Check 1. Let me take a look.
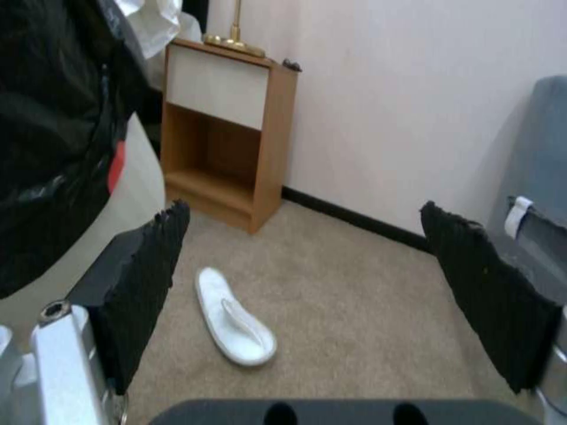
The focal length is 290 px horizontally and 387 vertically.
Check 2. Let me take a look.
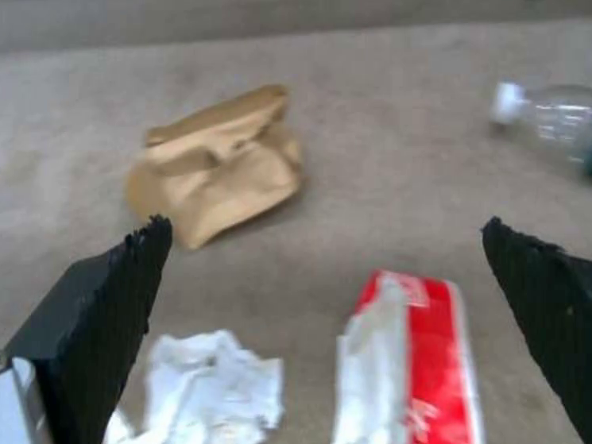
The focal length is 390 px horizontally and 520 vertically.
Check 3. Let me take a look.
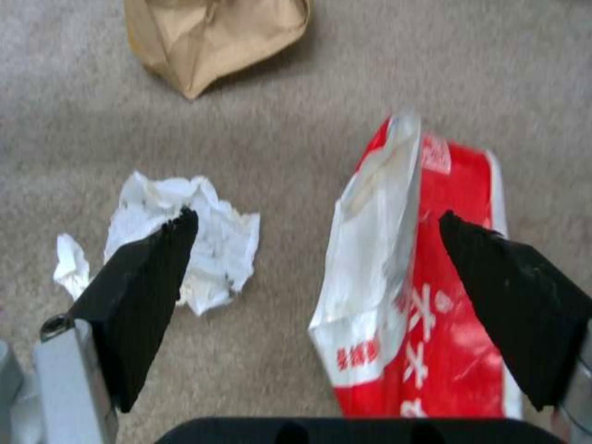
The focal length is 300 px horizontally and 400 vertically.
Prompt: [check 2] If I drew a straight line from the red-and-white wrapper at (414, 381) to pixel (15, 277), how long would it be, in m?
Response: It's about 0.364 metres.

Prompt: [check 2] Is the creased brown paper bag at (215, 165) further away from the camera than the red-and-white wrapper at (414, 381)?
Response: yes

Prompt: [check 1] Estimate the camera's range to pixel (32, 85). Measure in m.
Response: Approximately 0.163 metres.

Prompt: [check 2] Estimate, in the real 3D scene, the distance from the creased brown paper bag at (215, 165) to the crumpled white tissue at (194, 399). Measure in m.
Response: They're about 0.162 metres apart.

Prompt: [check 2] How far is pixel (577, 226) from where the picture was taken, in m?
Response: It's about 0.363 metres away.

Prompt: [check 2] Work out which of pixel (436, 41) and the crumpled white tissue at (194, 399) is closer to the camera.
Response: The crumpled white tissue at (194, 399) sits closer.

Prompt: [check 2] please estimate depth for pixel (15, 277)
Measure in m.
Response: Roughly 0.363 metres.

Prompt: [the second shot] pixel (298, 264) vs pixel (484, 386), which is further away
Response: It's pixel (298, 264).

